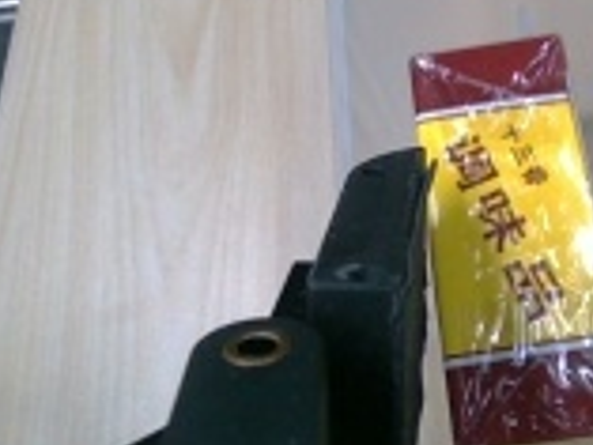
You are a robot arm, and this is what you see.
- pixel (375, 148) ↔ the small red-and-yellow box @ (523, 250) distance: 3.6 inches
- shallower of pixel (122, 439) and the small red-and-yellow box @ (523, 250): The small red-and-yellow box @ (523, 250)
- camera-to-pixel (390, 84) distance: 7.5 inches
- camera-to-pixel (141, 77) distance: 11.7 inches
- pixel (273, 96) distance from lens: 11.0 inches
- pixel (209, 62) depth (from camera): 11.5 inches
- pixel (141, 77) to pixel (273, 96) straight line: 2.0 inches
- pixel (375, 148) range from camera: 6.8 inches
